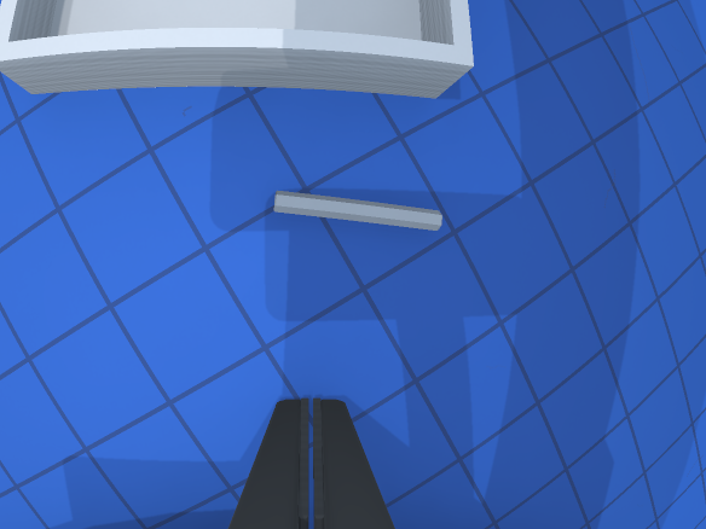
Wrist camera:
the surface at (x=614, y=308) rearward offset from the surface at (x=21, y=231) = 3 centimetres
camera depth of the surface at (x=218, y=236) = 10 centimetres
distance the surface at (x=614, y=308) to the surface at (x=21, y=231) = 15 centimetres
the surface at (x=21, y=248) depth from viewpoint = 9 centimetres
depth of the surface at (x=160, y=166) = 10 centimetres
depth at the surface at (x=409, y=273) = 11 centimetres
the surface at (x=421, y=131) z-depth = 11 centimetres
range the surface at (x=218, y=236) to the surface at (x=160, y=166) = 2 centimetres
